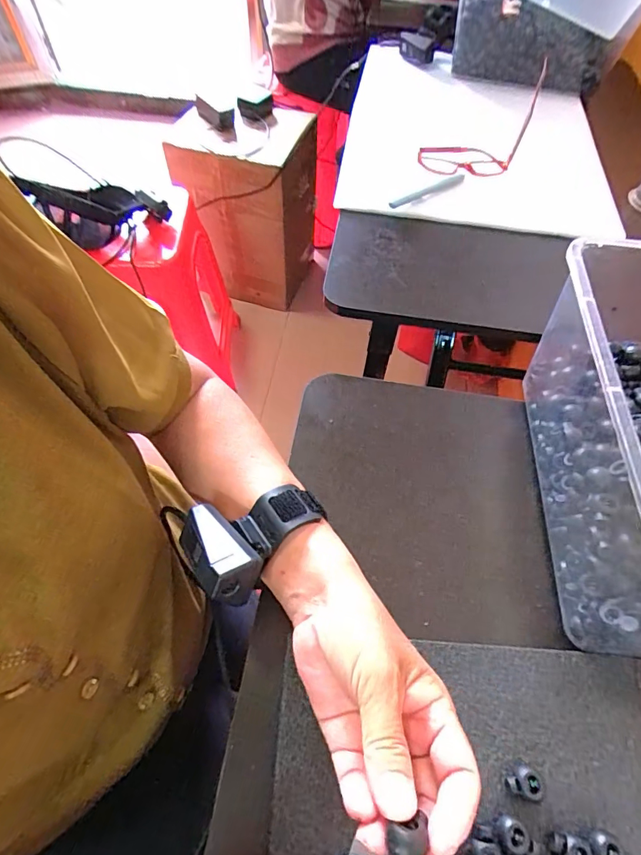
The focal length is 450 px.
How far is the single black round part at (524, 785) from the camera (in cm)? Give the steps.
Edge pixels: (524, 763), (524, 800)
Physical span ≈ 2.2 cm
Span in the image = 800 - 763 = 37 px
Depth = focal length × physical span / span in the image = 450 × 2.2 / 37 = 26.8 cm
